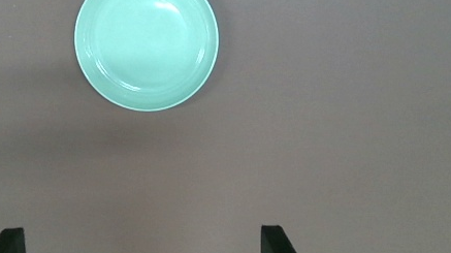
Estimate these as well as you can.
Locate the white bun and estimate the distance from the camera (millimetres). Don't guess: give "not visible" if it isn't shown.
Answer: not visible
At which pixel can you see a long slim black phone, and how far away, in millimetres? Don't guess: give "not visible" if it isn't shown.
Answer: not visible
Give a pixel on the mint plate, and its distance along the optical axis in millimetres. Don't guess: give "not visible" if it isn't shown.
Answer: (146, 39), 571 millimeters
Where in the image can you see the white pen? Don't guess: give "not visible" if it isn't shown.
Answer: not visible
